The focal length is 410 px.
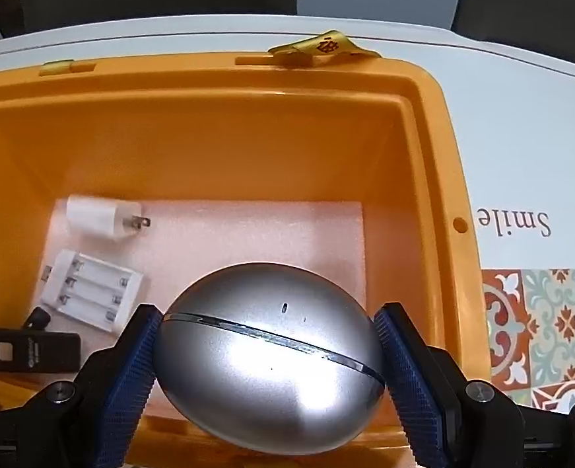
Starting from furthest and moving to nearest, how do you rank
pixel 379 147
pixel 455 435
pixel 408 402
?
pixel 379 147, pixel 408 402, pixel 455 435

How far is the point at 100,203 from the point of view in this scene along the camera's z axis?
0.876 ft

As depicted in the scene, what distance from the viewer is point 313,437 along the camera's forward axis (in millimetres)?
95

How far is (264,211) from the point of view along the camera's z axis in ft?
1.001

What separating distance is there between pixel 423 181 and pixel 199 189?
0.545 ft

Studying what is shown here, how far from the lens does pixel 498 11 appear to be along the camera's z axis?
399mm

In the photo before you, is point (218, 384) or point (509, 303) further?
point (509, 303)

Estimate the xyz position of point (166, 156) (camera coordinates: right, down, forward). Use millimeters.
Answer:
(-78, -49, 252)

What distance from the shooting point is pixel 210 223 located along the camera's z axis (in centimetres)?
30.2

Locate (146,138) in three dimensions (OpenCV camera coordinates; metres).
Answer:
(-0.086, -0.058, 0.235)

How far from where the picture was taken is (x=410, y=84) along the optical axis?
0.195 metres

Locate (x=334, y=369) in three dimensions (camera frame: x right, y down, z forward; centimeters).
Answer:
(1.2, 3.3, 9.6)

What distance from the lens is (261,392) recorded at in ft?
0.302

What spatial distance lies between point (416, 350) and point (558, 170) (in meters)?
0.367

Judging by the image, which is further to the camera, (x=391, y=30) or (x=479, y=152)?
(x=391, y=30)

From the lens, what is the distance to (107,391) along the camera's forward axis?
0.076m

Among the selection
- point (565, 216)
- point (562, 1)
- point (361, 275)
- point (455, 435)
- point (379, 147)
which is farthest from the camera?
point (562, 1)

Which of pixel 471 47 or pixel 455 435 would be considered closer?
pixel 455 435

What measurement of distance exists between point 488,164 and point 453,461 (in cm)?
34.1

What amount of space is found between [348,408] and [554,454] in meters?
0.053

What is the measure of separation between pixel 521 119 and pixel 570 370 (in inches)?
10.15

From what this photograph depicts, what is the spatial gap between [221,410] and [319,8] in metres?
0.889

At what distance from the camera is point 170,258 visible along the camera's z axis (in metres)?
0.291
